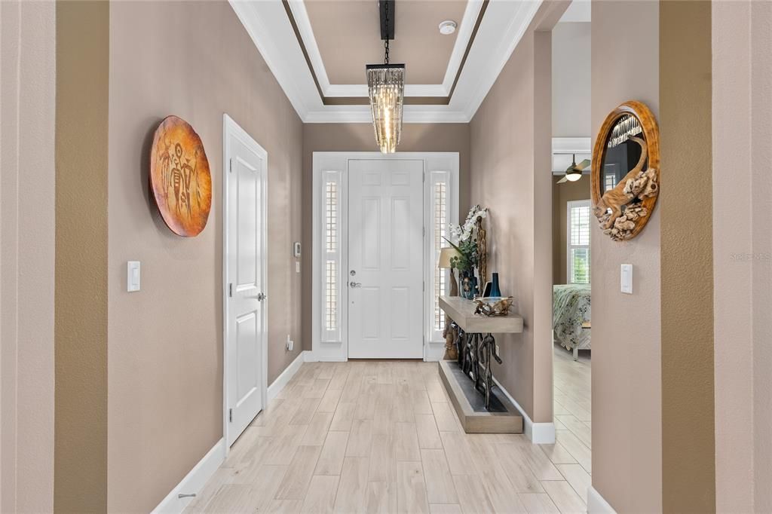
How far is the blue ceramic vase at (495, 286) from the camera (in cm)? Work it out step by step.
Edges: (495, 272), (495, 297)
Physical size ≈ 19.7 cm
Apparent size = 297 - 272 = 25 px
Focal length ≈ 430 px
Depth = focal length · physical size / apparent size = 430 · 19.7 / 25 = 338.8 cm
